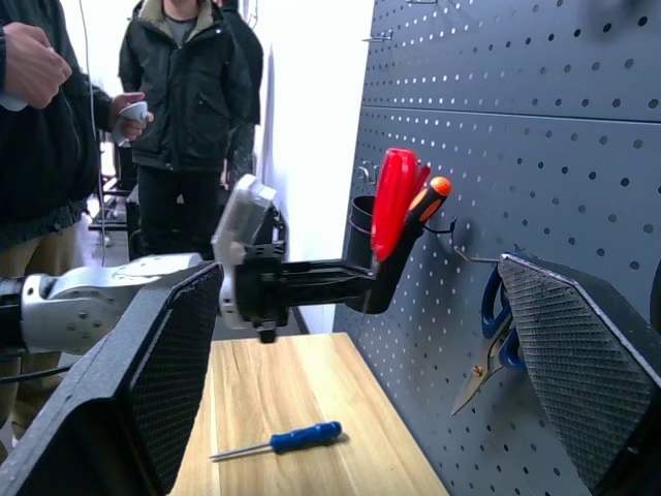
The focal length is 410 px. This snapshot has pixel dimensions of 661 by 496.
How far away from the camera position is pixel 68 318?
290 mm

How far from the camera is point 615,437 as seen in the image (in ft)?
0.216

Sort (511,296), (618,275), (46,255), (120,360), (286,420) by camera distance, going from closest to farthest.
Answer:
(120,360)
(511,296)
(618,275)
(286,420)
(46,255)

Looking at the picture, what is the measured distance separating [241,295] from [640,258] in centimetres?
25.9

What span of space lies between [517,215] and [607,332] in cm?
29.0

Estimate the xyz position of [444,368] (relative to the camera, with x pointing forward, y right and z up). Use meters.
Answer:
(0.443, 0.129, -0.134)

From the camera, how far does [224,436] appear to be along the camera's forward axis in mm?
475

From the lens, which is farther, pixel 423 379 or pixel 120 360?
pixel 423 379

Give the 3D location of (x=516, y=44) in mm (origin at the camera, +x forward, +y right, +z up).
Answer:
(333, 157, 165)

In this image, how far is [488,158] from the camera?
1.204 ft

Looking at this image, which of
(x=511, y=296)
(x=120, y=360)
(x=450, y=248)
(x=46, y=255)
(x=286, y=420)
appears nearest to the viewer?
(x=120, y=360)

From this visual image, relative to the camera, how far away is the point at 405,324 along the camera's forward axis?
535mm

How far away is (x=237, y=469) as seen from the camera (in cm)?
43.7

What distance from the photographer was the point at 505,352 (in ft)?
0.974

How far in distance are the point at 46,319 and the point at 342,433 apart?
1.152 feet

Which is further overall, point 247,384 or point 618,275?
point 247,384

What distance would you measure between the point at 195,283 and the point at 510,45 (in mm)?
358

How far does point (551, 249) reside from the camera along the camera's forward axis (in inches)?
11.85

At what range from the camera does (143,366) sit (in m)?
0.062

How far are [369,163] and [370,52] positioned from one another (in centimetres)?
17.1

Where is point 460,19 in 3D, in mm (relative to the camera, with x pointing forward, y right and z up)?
(403, 133, 226)

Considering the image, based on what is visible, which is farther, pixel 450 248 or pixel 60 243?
pixel 60 243

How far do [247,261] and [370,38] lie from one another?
45.7cm
